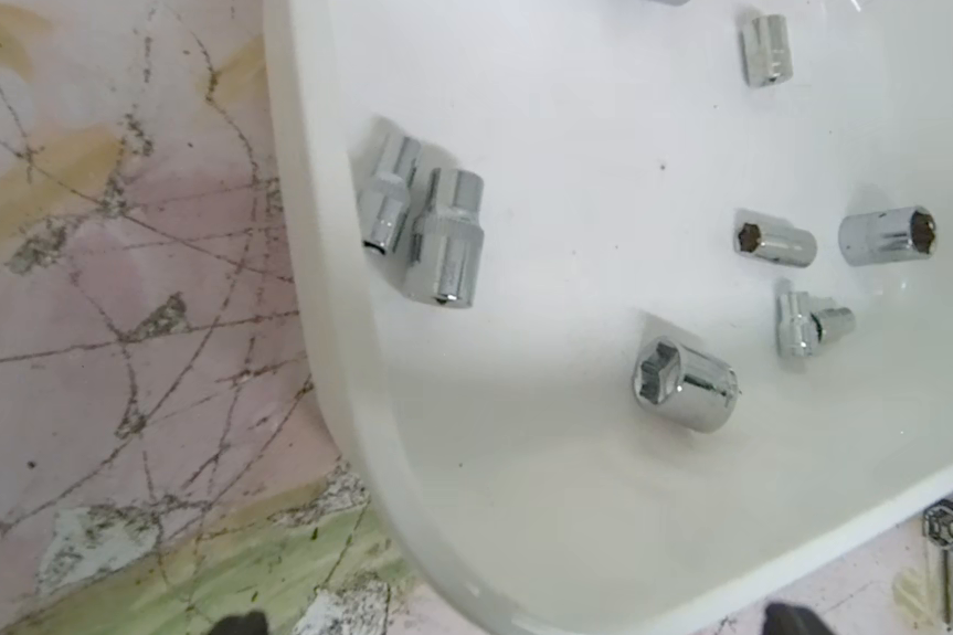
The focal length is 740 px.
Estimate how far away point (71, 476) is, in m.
0.14
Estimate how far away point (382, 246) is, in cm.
17.3
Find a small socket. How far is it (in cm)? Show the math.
Position in the image: (878, 239)
Edges: (839, 242), (935, 230)
Apparent size = √((935 − 839)² + (242 − 230)²) = 97 px
True size ≈ 3.1 cm
Distance from the camera = focal length × true size ÷ apparent size = 740 × 3.1 ÷ 97 = 23.6 cm
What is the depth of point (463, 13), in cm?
19.1
